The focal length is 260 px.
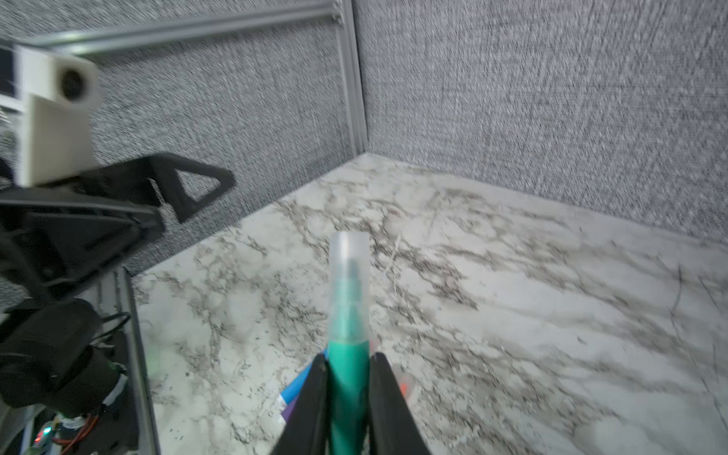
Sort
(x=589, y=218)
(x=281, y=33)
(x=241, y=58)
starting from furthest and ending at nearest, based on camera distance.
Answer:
(x=281, y=33) → (x=241, y=58) → (x=589, y=218)

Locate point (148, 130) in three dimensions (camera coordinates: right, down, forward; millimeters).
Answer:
(-452, -189, 526)

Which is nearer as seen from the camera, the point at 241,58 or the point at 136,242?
the point at 136,242

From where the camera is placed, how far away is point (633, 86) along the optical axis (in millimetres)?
435

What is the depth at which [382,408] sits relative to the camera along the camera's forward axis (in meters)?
0.07

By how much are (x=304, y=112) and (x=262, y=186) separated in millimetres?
236

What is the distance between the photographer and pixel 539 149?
1.850ft

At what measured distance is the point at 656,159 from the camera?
451 millimetres

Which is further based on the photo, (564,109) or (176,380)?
(564,109)

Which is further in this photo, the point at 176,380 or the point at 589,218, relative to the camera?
the point at 589,218

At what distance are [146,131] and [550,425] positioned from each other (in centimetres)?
77.6

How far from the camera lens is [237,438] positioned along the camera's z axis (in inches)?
11.25

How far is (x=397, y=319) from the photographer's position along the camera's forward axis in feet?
1.24

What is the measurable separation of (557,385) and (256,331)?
38.0 cm

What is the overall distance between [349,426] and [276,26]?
78.8cm

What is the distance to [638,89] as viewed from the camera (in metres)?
0.43

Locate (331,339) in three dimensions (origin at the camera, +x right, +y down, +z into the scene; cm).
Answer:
(-1.1, 3.5, 8.9)

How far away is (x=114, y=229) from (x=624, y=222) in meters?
0.67

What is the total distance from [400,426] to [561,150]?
63.7cm

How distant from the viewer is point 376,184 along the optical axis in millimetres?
700

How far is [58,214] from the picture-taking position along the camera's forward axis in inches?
5.61

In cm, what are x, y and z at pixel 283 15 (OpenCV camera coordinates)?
(-19.4, -47.4, 61.5)

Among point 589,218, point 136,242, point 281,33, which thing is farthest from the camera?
point 281,33
